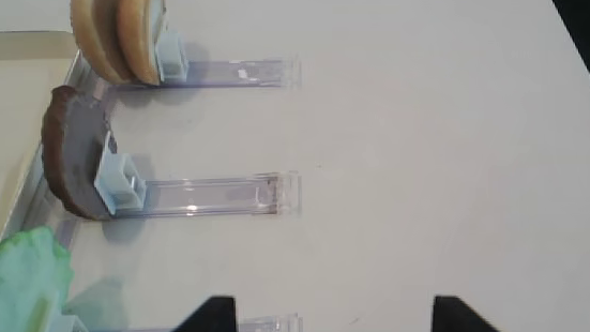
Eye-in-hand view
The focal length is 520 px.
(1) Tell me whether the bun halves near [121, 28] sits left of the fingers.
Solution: yes
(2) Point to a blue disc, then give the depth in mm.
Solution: not in view
